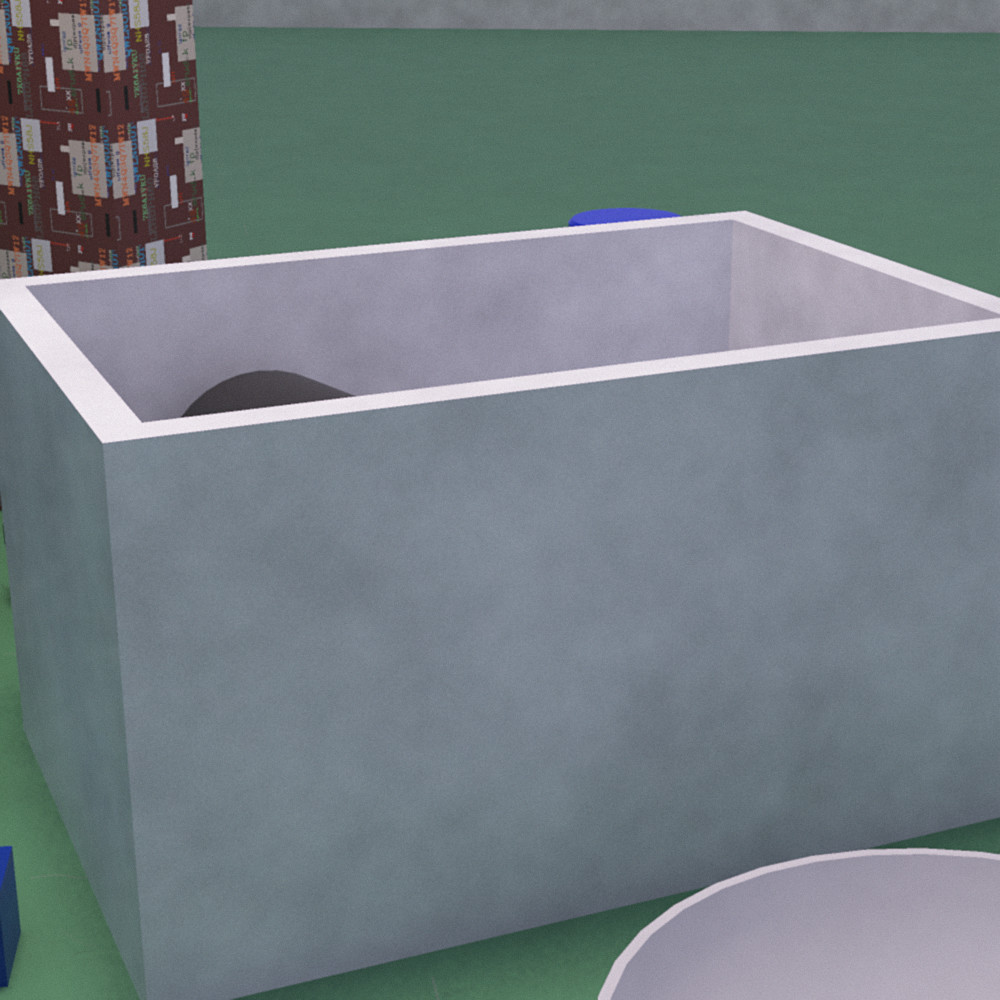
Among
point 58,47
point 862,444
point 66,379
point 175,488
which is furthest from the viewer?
point 58,47

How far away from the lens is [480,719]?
0.556 metres

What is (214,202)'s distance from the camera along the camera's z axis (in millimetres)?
1719

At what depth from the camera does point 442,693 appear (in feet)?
1.799

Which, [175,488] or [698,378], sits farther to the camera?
[698,378]

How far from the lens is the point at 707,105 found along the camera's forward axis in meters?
2.284

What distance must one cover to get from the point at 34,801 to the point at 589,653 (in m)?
0.220

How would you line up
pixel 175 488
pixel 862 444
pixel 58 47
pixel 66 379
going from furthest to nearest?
pixel 58 47
pixel 862 444
pixel 66 379
pixel 175 488

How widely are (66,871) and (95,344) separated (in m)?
0.180

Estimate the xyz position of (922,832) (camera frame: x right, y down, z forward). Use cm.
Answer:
(14.0, 11.0, 63.7)

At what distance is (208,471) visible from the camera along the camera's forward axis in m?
0.500

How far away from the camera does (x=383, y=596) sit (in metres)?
0.531

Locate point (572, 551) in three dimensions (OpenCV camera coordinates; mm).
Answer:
(21, 15, 551)

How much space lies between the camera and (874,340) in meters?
0.577

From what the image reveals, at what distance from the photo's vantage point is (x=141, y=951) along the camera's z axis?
538 millimetres

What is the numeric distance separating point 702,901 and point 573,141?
1608 millimetres

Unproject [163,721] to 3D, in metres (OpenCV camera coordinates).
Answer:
(-0.090, 0.059, 0.517)

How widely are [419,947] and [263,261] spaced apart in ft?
0.833

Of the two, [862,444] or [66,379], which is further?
[862,444]

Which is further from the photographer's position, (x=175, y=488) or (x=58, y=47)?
(x=58, y=47)

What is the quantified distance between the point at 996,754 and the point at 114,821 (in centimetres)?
28.9

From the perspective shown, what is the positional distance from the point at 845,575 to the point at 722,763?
69 millimetres

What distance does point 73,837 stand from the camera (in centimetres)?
63.3
